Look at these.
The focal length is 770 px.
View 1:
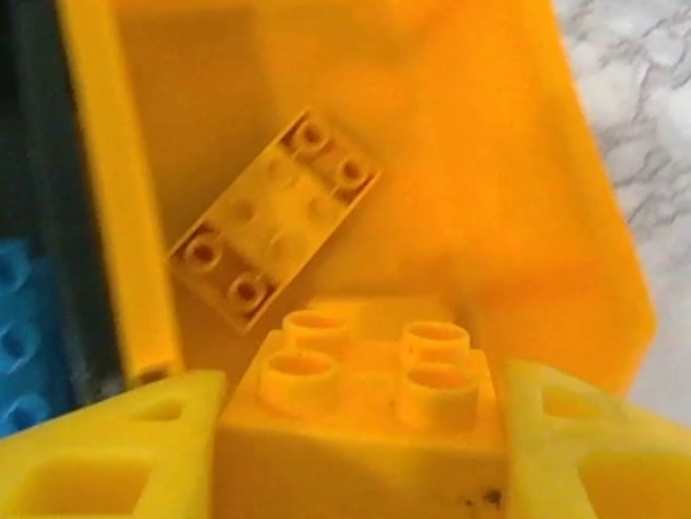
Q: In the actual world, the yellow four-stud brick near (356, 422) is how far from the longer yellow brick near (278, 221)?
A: around 15 cm
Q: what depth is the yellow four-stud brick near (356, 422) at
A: around 8 cm
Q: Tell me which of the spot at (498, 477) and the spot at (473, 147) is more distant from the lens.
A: the spot at (473, 147)
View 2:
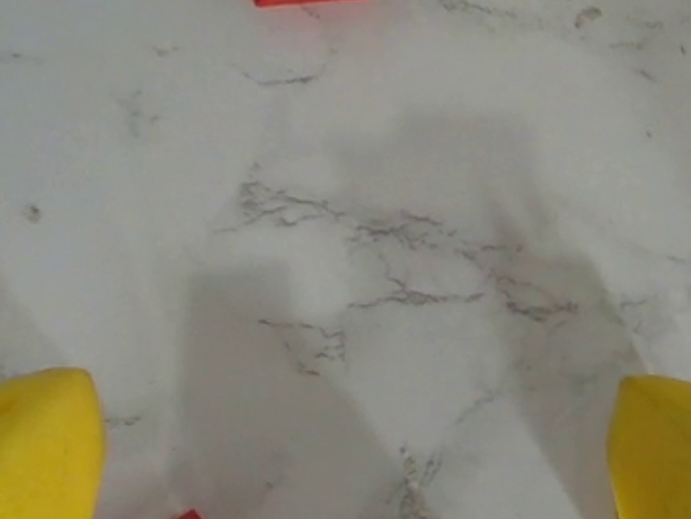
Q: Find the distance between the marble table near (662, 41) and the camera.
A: around 29 cm
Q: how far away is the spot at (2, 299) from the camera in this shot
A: around 19 cm
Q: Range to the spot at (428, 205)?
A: around 24 cm
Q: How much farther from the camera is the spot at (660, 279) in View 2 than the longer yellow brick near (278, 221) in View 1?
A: 6 cm
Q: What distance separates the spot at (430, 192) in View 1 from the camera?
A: around 26 cm
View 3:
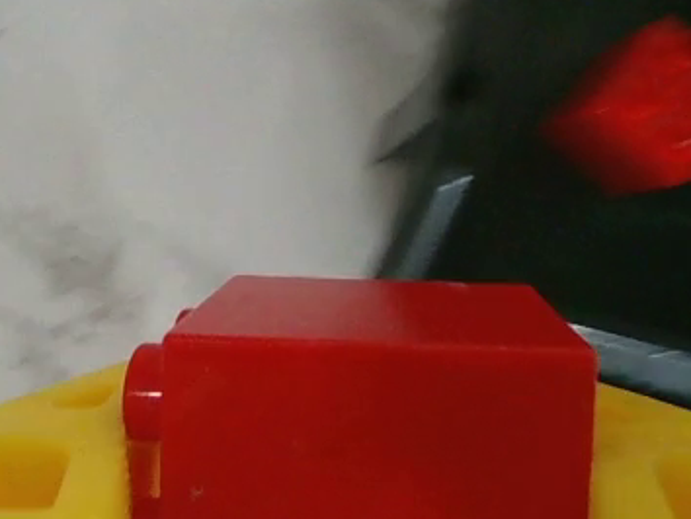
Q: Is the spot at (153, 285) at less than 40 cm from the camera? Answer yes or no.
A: yes
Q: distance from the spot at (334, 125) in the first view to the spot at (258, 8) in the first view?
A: around 5 cm
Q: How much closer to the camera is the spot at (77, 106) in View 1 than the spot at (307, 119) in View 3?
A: 6 cm
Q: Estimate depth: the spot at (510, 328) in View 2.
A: around 26 cm
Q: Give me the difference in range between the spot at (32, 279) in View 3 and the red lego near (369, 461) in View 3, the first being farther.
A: around 15 cm
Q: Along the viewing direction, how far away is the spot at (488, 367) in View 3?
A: around 6 cm
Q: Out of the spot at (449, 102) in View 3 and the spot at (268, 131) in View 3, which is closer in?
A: the spot at (449, 102) in View 3
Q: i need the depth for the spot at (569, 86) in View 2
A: around 27 cm
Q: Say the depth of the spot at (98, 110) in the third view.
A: around 21 cm
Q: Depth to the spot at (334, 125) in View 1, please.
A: around 25 cm
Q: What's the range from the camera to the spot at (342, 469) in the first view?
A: around 8 cm
